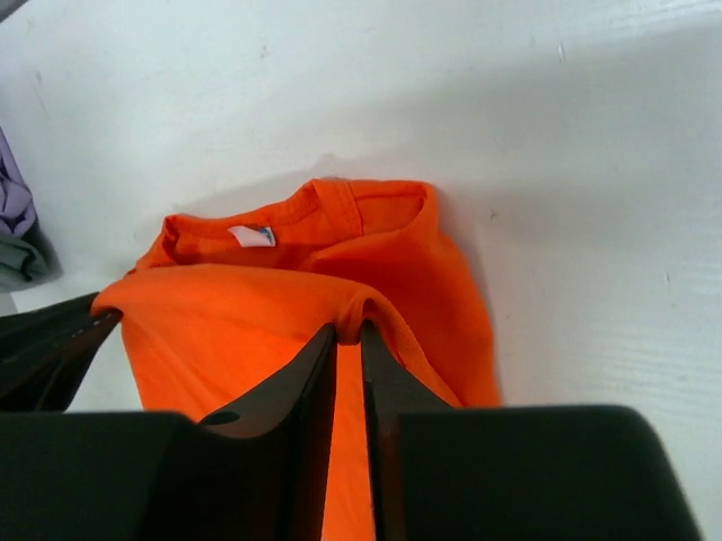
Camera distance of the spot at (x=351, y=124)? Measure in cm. 19.5
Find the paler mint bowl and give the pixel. not in the image
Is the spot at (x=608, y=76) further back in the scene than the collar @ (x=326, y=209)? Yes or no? no
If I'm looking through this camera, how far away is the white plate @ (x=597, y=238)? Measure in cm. no white plate in this image
